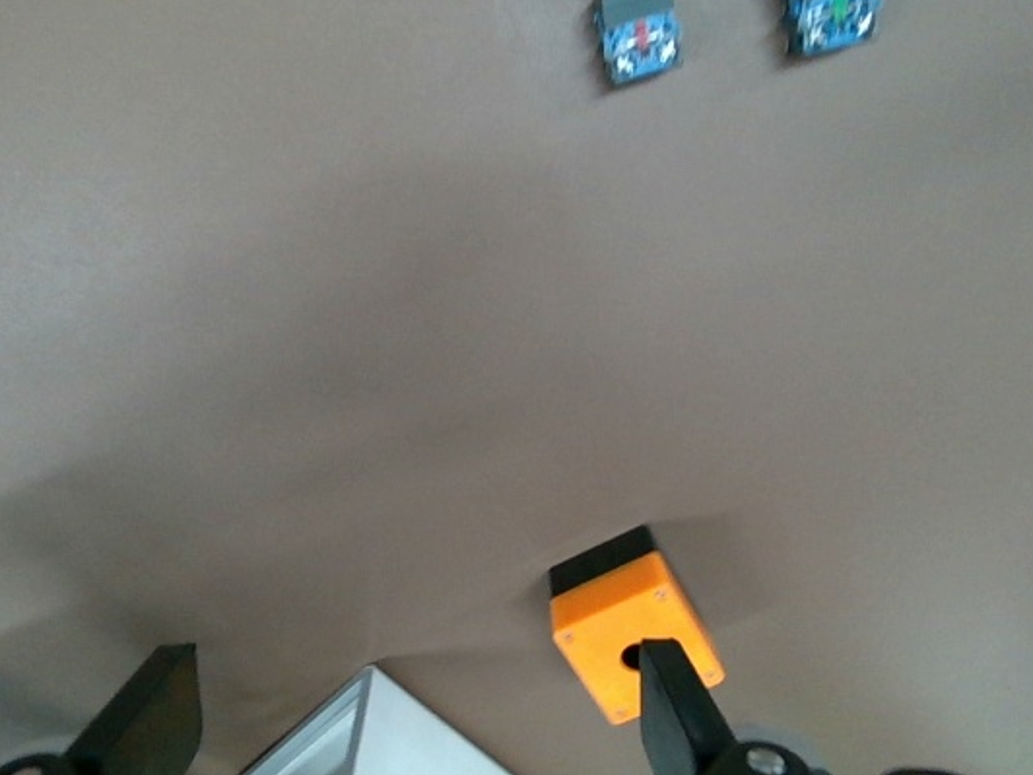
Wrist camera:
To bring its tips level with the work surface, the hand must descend 275 millimetres.
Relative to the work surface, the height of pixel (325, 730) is 23 millimetres.
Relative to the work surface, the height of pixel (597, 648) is 61 millimetres.
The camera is 406 millimetres above the work surface.
